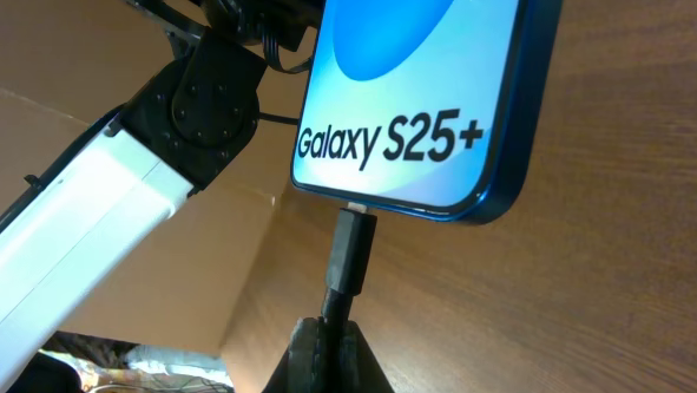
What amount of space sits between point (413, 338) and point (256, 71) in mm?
360

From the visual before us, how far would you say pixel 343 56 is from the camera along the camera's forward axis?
0.101 metres

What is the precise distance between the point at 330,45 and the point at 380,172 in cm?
5.0

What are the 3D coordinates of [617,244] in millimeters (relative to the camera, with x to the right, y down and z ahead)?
(221, 40, 319)

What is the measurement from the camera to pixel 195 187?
0.216 m

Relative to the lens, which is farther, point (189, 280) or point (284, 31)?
point (189, 280)

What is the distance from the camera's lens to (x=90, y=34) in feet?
2.177

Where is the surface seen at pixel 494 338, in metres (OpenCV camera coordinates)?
(0.141, 0.137, 0.373)

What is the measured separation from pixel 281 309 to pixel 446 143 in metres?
0.713

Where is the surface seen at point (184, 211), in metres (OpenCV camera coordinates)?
(-0.355, 0.033, 0.817)

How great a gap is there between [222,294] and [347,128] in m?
0.880

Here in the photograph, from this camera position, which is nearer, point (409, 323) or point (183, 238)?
point (409, 323)

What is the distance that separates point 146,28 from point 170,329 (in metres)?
0.633

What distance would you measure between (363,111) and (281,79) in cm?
81.3

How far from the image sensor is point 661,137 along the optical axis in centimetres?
32.3

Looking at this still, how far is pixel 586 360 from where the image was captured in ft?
1.009

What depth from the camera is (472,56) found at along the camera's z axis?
0.208 ft

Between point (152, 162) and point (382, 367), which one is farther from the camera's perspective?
point (382, 367)

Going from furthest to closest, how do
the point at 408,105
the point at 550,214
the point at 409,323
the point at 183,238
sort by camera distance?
the point at 183,238 → the point at 409,323 → the point at 550,214 → the point at 408,105

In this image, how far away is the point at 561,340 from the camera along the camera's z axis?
0.326 meters

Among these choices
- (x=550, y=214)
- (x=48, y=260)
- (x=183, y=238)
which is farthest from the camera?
(x=183, y=238)

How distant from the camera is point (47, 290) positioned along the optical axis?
0.662 ft

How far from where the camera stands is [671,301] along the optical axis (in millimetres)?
280
